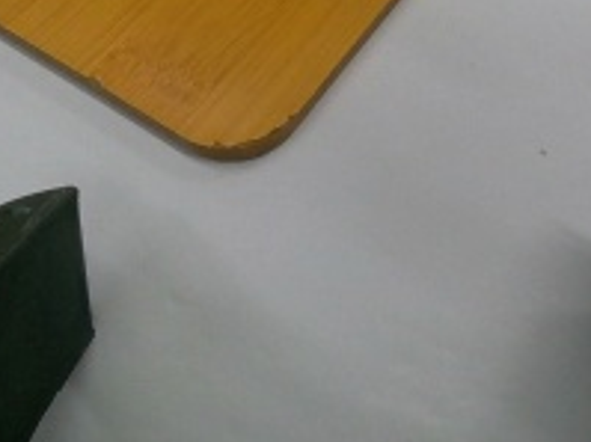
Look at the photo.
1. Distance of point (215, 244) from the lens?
Around 10.6 cm
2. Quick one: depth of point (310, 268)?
Around 10.4 cm
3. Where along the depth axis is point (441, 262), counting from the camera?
Around 10.4 cm
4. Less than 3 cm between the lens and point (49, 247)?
Nope
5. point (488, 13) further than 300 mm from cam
Nope
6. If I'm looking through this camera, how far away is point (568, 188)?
Around 10.9 cm
